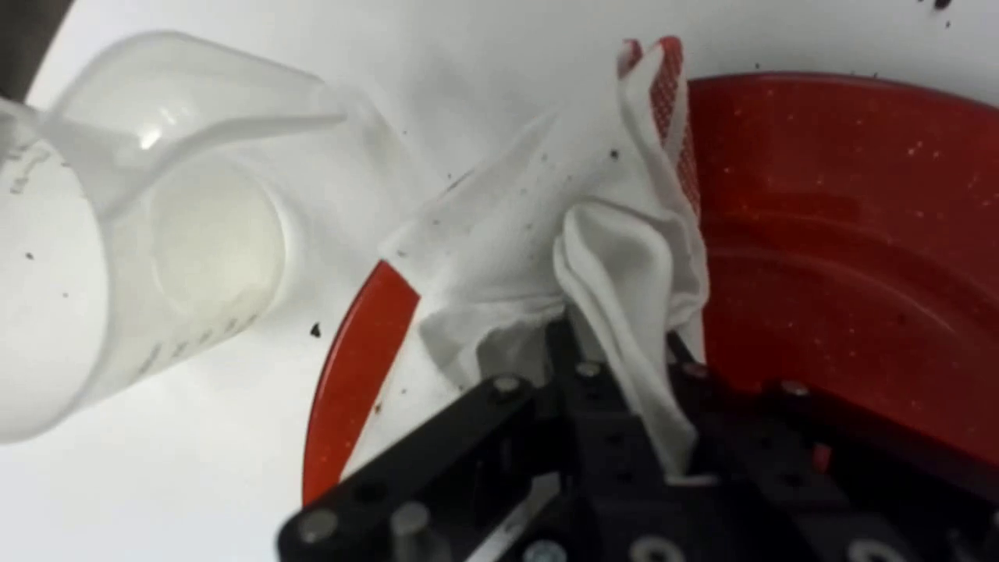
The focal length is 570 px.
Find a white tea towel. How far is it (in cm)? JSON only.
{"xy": [563, 225], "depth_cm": 14.8}
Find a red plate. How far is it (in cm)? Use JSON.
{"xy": [847, 165], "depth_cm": 14.7}
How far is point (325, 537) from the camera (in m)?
0.080
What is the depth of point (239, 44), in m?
0.202
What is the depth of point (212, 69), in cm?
20.6
